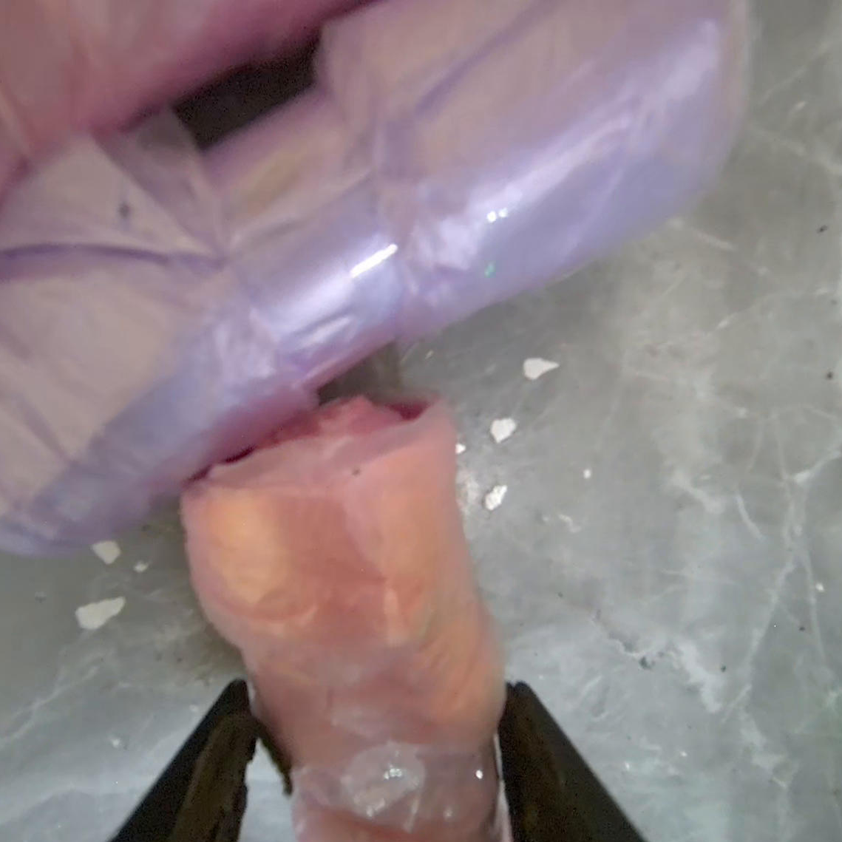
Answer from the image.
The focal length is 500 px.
| the stored lilac roll at (x=171, y=284) horizontal side vs hand | left |
| hand-cam up/down offset from the gripper axis to the stored lilac roll at (x=171, y=284) | 0.077 meters up |
